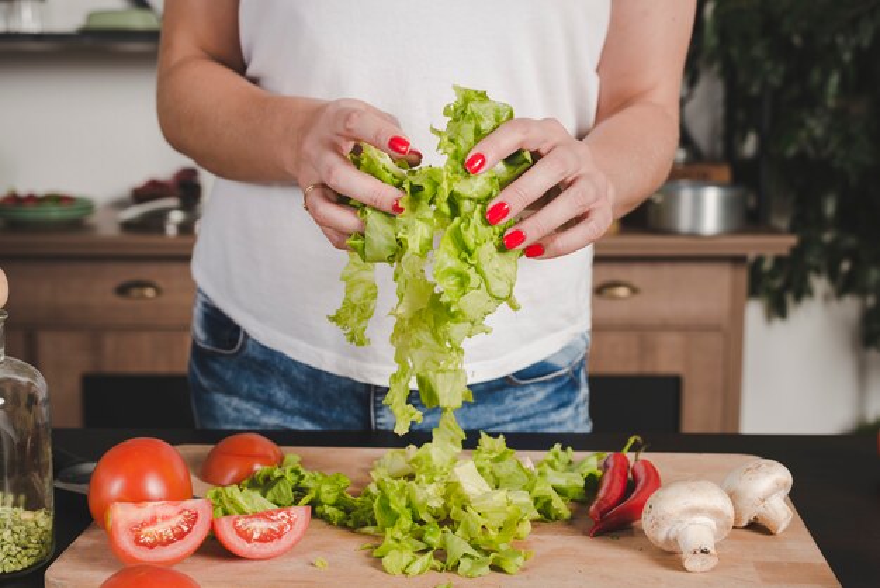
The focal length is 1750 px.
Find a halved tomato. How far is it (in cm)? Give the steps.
Location: (158, 531)
Edge pixels: (110, 536), (210, 523)
Apparent span = √((210 − 110)² + (536 − 523)²) = 101 px
Real span ≈ 7.2 cm
Distance from the camera = focal length × real span / apparent span = 1750 × 7.2 / 101 = 124.8 cm
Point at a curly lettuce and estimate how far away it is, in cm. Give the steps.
Location: (450, 262)
Edge pixels: (402, 433), (464, 90)
Apparent span = √((464 − 402)² + (433 − 90)²) = 349 px
Real span ≈ 25.0 cm
Distance from the camera = focal length × real span / apparent span = 1750 × 25.0 / 349 = 125.4 cm
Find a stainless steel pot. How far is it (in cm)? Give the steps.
Location: (697, 207)
Edge pixels: (647, 210), (748, 206)
Apparent span = √((748 − 647)² + (210 − 206)²) = 101 px
Real span ≈ 15.0 cm
Distance from the camera = focal length × real span / apparent span = 1750 × 15.0 / 101 = 259.9 cm
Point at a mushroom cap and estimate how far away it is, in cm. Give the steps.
Location: (686, 512)
Edge pixels: (641, 521), (731, 502)
Apparent span = √((731 − 641)² + (521 − 502)²) = 92 px
Real span ≈ 6.6 cm
Distance from the camera = focal length × real span / apparent span = 1750 × 6.6 / 92 = 125.5 cm
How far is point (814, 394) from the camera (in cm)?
310.4
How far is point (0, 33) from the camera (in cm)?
277.0
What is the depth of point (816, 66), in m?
2.732
